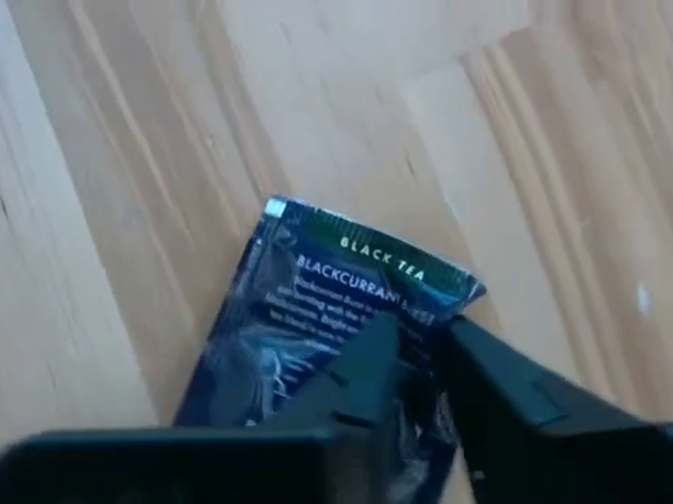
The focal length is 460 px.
Prompt: Let me know the depth of the dark sachet located at x=332, y=315. Give it in cm. Leave out the unit.
Response: 9.6

Prompt: Please compute the straight-line distance between the dark sachet located at x=332, y=315 and point x=76, y=20. Give it in cm. Leave out the unit.
Response: 8.6

Prompt: what depth is point x=640, y=69 at
Give it in cm. Leave out the unit.
Response: 9.2

Prompt: What's the as-the-crow-flies distance from point x=640, y=69 to point x=466, y=112, in cm? Leave out the unit.
Response: 3.9

Prompt: For this image, determine the depth of point x=76, y=20. Give it in cm. Leave out the unit.
Response: 10.6

Prompt: How far into the scene is point x=613, y=206, counting from the camera, in cm? Leave out the unit.
Response: 9.3

Prompt: Say the depth of point x=508, y=165. Give it in cm. Leave out the unit.
Response: 9.5

Prompt: Quick one: depth of point x=397, y=469, in cm? Leave out the unit.
Response: 9.4

